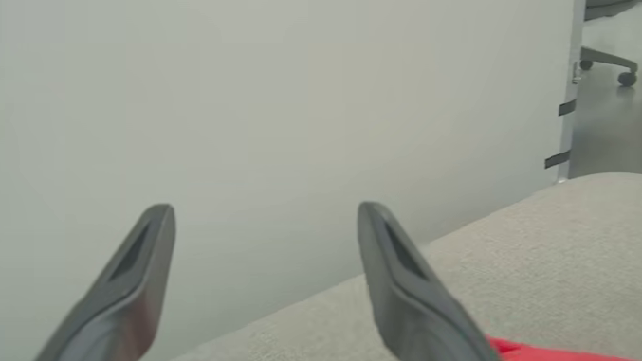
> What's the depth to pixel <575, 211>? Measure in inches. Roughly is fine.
23 in.
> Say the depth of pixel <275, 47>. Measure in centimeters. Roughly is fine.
57 cm.
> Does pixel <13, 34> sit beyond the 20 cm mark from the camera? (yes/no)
Yes.
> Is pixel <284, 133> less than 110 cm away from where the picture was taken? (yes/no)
Yes.
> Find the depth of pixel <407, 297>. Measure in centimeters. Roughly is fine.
8 cm.
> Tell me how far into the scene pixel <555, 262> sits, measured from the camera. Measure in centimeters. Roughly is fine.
47 cm.
